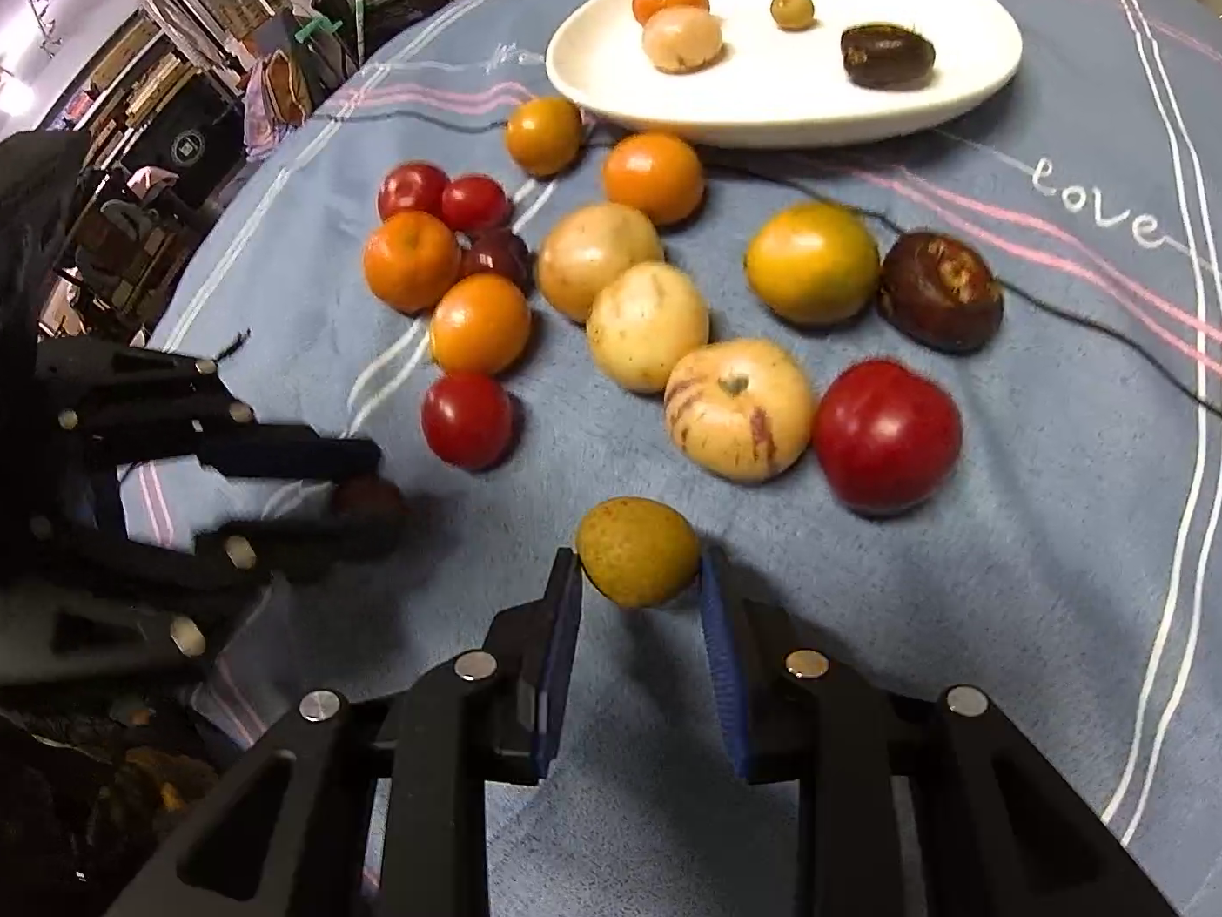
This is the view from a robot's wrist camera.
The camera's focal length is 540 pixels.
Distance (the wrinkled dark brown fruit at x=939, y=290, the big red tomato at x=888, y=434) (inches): 2.2
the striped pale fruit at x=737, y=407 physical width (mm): 40
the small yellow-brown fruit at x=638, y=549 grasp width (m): 0.026
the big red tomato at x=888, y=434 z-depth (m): 0.116
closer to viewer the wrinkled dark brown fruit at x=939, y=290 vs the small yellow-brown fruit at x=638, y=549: small yellow-brown fruit
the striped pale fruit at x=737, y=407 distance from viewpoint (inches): 5.2
